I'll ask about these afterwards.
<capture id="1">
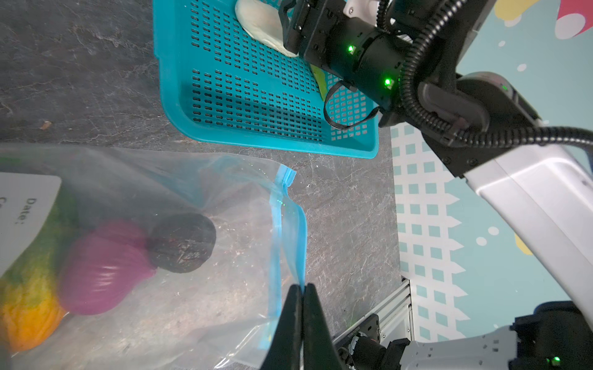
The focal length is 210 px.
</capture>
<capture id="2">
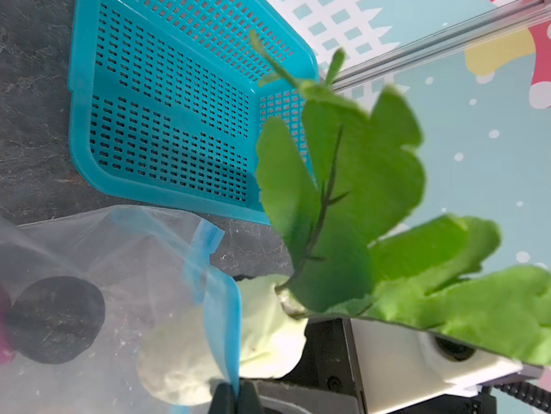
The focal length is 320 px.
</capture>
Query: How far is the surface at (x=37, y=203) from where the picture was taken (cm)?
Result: 26.6 cm
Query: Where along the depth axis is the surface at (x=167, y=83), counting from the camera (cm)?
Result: 40.4 cm
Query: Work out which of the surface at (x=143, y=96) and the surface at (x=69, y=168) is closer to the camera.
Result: The surface at (x=69, y=168)
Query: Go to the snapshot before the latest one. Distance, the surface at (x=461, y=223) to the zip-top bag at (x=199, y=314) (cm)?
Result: 64.7 cm
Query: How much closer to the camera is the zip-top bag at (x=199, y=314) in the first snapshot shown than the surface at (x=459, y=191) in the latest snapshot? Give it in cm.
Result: 42.4 cm
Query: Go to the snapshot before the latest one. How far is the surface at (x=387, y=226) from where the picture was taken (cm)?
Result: 61.0 cm
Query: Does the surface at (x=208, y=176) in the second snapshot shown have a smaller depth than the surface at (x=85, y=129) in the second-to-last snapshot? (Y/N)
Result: N
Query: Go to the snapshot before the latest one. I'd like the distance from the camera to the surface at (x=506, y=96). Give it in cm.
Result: 15.6 cm
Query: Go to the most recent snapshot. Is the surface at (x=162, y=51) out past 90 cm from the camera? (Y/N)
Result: N
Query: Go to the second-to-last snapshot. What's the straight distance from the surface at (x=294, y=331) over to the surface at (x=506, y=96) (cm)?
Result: 20.8 cm
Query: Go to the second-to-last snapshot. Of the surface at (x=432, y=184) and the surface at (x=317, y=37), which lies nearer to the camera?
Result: The surface at (x=317, y=37)
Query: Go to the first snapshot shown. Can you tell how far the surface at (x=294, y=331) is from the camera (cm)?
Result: 6.8 cm
